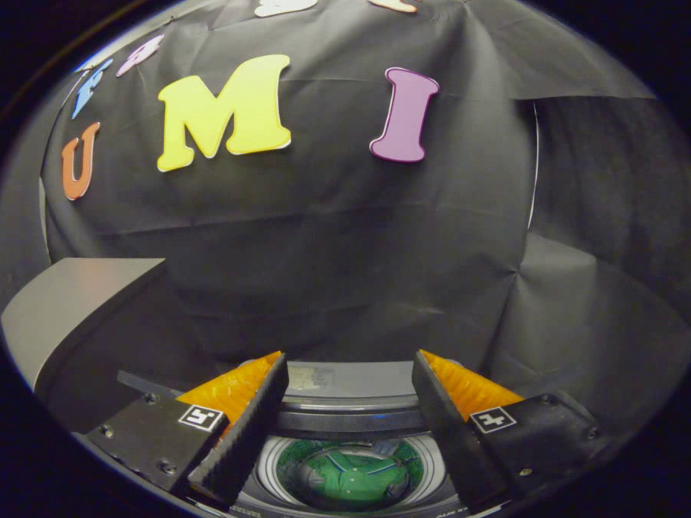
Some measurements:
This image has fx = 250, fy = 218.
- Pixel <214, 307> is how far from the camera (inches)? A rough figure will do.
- 28 in.
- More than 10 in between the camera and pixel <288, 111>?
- Yes.
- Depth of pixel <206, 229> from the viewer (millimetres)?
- 570 mm.
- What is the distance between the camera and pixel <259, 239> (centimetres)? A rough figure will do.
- 61 cm.
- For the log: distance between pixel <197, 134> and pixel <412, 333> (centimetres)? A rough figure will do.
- 92 cm.
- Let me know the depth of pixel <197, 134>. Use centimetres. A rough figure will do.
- 42 cm.
